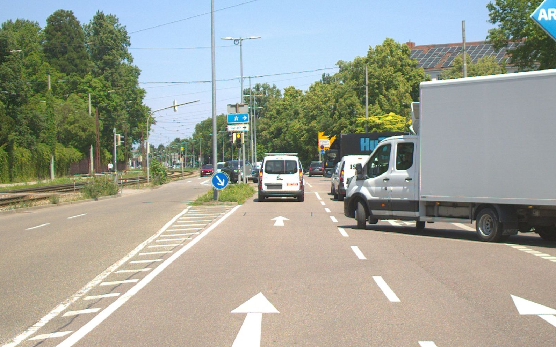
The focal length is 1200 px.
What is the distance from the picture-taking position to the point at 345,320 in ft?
38.9

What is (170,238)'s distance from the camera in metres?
24.0

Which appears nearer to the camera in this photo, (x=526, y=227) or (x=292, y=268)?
(x=292, y=268)

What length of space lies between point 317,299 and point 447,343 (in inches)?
139

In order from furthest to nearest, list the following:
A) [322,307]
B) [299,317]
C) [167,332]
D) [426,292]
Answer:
[426,292] > [322,307] > [299,317] > [167,332]

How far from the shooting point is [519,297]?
13939 millimetres

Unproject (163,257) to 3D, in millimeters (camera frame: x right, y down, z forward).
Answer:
(-1833, 1334, 19222)

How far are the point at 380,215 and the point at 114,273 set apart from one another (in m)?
12.5

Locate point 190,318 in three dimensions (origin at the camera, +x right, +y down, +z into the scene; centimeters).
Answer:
(-87, 144, 1197)

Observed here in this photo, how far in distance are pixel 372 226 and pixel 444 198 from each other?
2763 mm

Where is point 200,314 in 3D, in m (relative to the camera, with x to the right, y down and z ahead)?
(-0.80, 1.44, 12.28)

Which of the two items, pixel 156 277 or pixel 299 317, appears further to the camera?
pixel 156 277

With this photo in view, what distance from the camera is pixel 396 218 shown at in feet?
89.5

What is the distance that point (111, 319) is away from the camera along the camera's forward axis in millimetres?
11859

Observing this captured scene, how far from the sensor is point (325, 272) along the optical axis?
1697 cm

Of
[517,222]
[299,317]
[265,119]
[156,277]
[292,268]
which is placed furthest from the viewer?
[265,119]

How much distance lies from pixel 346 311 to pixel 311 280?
3308mm

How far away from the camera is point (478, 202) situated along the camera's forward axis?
2446 cm

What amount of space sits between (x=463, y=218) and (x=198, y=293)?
1284 cm

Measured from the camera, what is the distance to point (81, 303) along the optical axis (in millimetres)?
13252

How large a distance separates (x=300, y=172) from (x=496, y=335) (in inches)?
1357

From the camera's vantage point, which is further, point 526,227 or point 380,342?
point 526,227

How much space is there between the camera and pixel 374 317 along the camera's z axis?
1204cm
